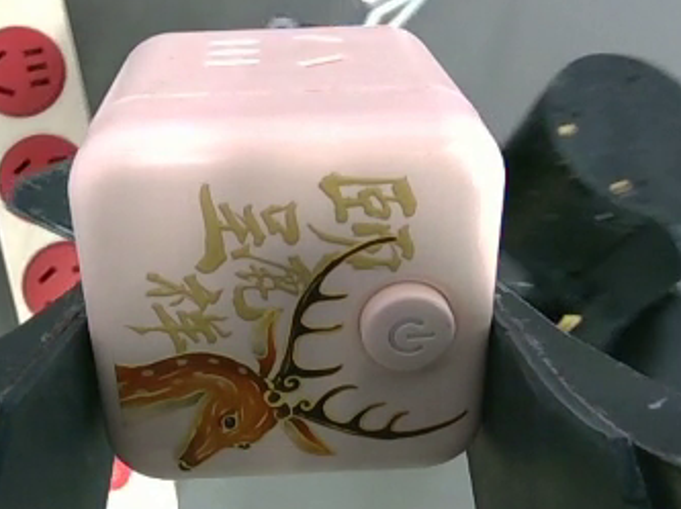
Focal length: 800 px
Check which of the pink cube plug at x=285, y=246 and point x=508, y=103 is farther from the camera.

point x=508, y=103

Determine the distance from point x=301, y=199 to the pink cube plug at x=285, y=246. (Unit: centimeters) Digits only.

0.7

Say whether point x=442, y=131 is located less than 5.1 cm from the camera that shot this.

No

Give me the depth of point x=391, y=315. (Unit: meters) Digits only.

0.108

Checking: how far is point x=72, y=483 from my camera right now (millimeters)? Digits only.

110

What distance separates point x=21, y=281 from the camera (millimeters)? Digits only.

324

